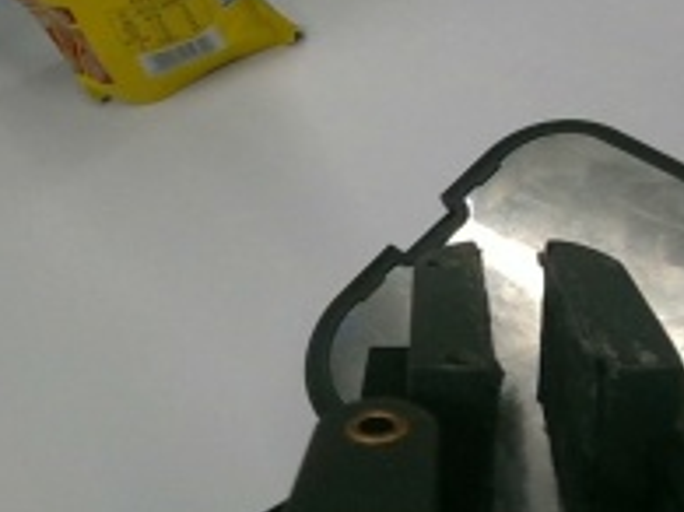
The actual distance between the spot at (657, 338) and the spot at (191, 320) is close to 20.4 centimeters.
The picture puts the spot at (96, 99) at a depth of 35.1 centimeters.
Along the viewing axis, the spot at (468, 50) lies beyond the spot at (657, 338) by 21.4 centimeters.
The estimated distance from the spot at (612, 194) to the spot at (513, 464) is 4.6 centimeters.
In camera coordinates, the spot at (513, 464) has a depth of 9.3 centimeters.
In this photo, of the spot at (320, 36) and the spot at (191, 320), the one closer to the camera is the spot at (191, 320).
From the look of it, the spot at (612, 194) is 11.4 centimeters from the camera.
